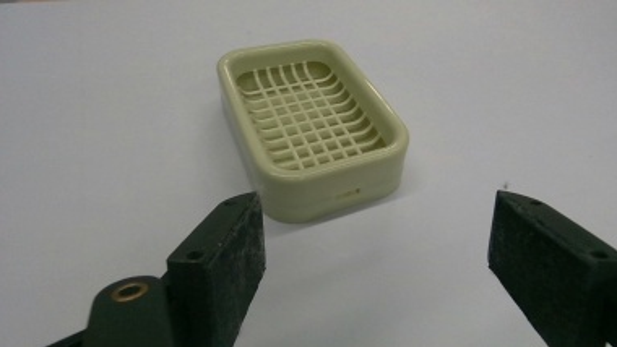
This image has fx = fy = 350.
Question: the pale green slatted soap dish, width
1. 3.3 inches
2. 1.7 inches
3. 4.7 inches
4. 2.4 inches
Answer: 1.

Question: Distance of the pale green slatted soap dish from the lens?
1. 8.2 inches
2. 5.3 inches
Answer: 1.

